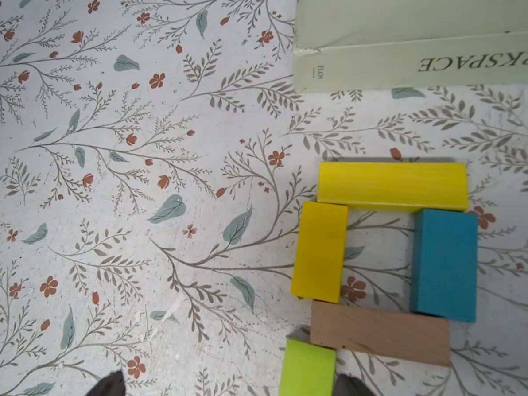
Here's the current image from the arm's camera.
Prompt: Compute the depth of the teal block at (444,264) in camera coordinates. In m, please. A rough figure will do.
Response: That's 0.18 m.

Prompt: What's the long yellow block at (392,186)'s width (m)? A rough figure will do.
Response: Something like 0.03 m.

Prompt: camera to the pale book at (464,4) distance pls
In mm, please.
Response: About 189 mm.

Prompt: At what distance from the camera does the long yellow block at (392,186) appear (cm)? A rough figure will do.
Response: Roughly 20 cm from the viewpoint.

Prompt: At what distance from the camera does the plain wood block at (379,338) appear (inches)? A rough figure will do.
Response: Estimated at 7 in.

